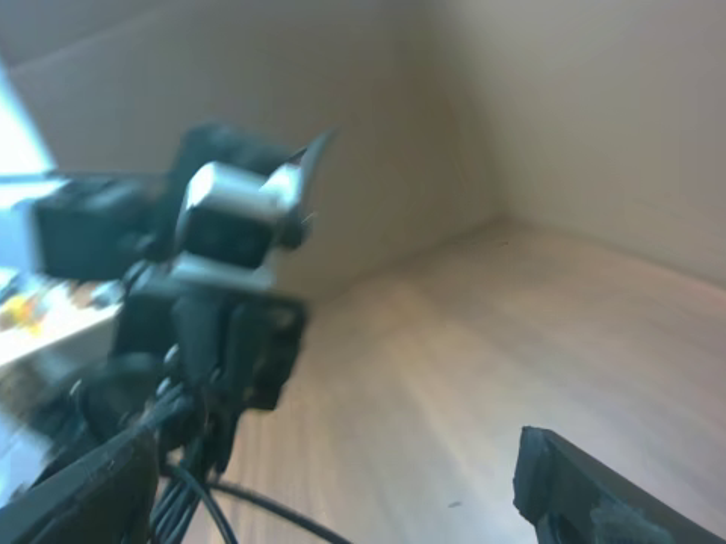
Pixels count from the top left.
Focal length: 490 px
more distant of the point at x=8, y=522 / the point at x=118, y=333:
The point at x=118, y=333.
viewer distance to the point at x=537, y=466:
9.1 centimetres.
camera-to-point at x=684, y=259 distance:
63.7 centimetres.
